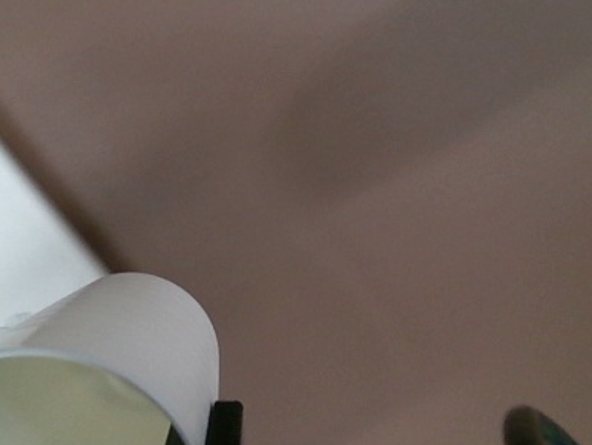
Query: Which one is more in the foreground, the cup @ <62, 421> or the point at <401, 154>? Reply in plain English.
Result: Between the cup @ <62, 421> and the point at <401, 154>, the one closer to the camera is the cup @ <62, 421>.
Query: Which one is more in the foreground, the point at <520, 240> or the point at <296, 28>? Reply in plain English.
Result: Between the point at <520, 240> and the point at <296, 28>, the one closer to the camera is the point at <296, 28>.
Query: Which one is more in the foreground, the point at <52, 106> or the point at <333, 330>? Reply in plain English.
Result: Between the point at <52, 106> and the point at <333, 330>, the one closer to the camera is the point at <52, 106>.
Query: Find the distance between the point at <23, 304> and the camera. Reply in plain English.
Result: The point at <23, 304> sits 33.0 centimeters from the camera.
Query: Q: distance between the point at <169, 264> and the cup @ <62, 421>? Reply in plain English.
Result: The distance from the point at <169, 264> to the cup @ <62, 421> is 14.9 centimeters.
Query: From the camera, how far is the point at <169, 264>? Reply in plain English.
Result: Relative to the camera, the point at <169, 264> sits at a depth of 32.9 centimeters.
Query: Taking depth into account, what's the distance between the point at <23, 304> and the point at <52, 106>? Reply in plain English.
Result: The distance from the point at <23, 304> to the point at <52, 106> is 11.7 centimeters.
